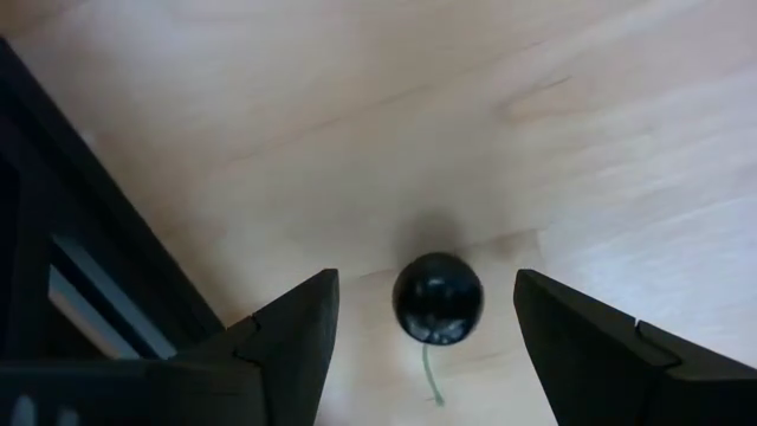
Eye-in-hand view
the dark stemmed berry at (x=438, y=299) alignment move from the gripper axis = right by 0.2 inches, down by 0.1 inches
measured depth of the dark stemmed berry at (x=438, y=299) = 4.2 inches
